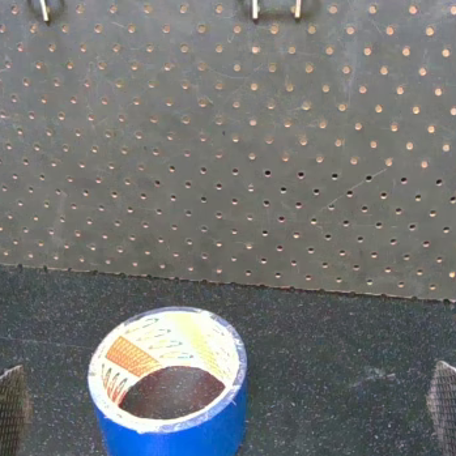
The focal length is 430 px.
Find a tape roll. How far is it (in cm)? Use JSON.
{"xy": [167, 373], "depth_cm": 29.7}
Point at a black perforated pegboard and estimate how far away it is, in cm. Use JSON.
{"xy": [384, 148], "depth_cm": 31.1}
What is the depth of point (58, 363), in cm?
30.4
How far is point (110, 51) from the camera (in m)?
0.31
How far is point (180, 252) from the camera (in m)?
0.38
